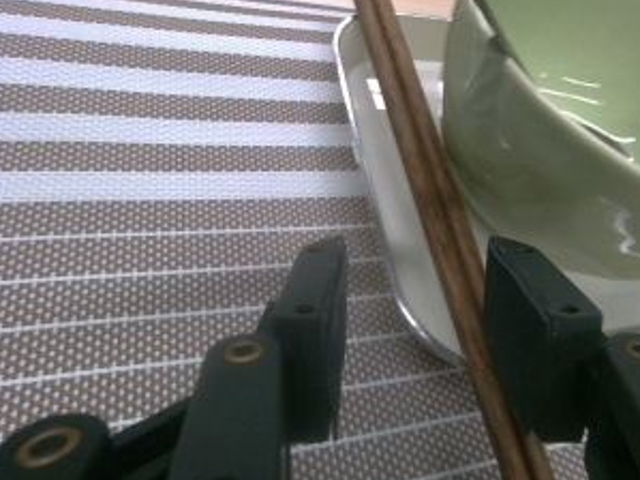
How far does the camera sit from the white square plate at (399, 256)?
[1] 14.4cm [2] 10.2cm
[1] 14.4cm
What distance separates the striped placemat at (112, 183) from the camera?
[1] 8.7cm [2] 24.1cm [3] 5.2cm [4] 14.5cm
[4] 14.5cm
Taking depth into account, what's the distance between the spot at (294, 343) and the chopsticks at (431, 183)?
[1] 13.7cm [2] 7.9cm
[2] 7.9cm
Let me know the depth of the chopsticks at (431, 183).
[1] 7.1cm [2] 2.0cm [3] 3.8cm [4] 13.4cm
[4] 13.4cm
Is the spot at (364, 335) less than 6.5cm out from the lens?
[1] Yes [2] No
[2] No
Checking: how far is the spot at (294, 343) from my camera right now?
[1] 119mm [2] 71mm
[2] 71mm
